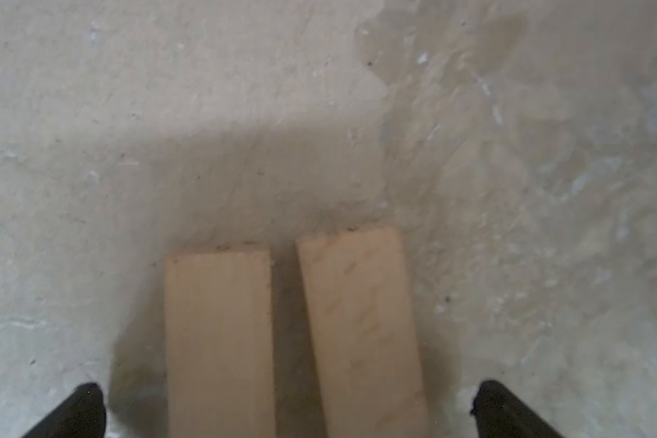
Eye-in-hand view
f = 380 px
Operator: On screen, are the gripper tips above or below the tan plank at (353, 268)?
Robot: below
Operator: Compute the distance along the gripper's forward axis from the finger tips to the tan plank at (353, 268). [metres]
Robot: 0.010 metres
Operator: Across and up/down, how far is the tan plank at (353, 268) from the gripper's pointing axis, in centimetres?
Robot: 1.7 centimetres right, 3.2 centimetres up
